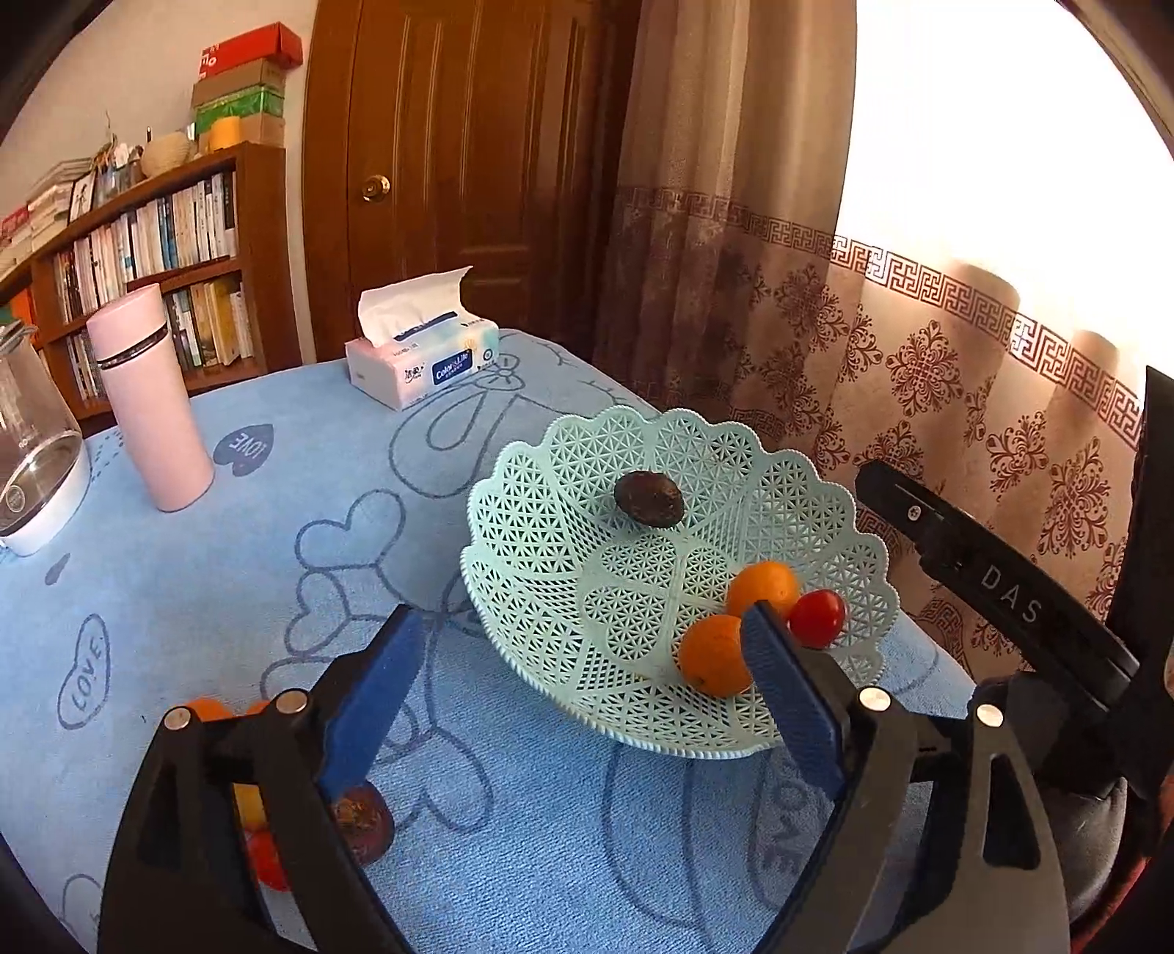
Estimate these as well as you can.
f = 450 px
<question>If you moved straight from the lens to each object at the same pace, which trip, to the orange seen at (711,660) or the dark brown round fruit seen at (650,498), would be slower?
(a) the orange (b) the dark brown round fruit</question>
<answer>b</answer>
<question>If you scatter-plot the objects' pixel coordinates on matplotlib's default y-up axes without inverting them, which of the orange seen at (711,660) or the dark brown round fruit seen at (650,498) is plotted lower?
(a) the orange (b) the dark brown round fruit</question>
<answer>b</answer>
